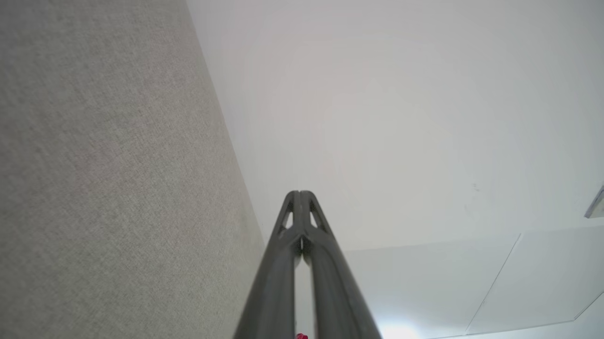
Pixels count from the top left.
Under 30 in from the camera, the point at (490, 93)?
Yes
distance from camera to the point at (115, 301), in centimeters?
15.7 cm
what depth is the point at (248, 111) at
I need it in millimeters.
566 mm
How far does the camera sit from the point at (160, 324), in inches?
7.5 in
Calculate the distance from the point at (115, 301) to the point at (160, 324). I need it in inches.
2.1 in
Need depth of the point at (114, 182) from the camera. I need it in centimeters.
16.6 cm
